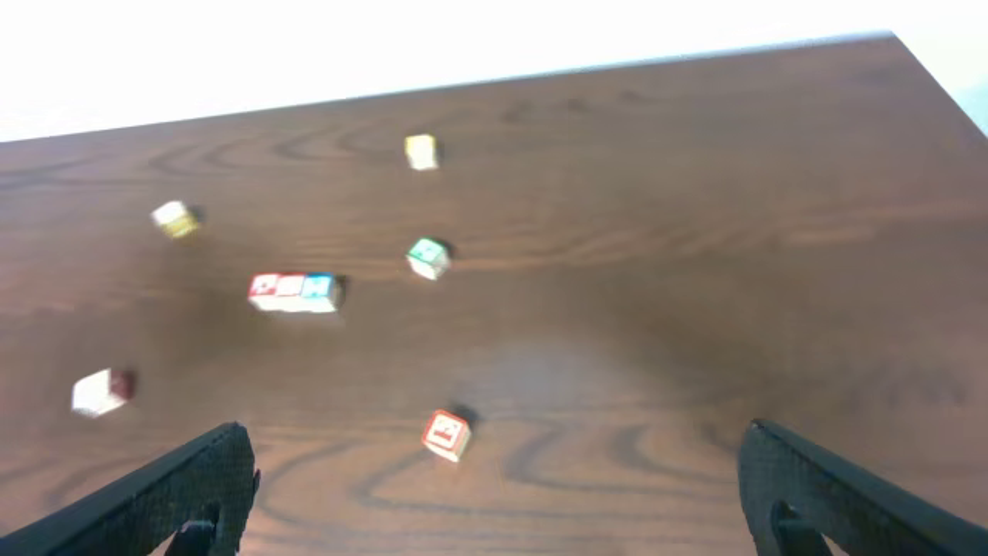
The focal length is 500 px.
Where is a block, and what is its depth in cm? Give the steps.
Location: (448, 430)
Edges: (437, 454), (456, 416)
Size in pixels = sqrt((456 - 437)^2 + (454 - 416)^2) = 42 px
Physical size ≈ 3.6 cm
Distance = focal length * physical size / size in pixels = 500 * 3.6 / 42 = 42.9 cm
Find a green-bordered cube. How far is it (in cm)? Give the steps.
Location: (426, 254)
Edges: (414, 244), (442, 271)
Size in pixels = sqrt((442 - 414)^2 + (271 - 244)^2) = 39 px
Physical size ≈ 4.2 cm
Distance = focal length * physical size / size in pixels = 500 * 4.2 / 39 = 53.8 cm
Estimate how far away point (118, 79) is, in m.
0.770
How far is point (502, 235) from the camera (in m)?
0.585
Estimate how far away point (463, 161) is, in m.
0.662
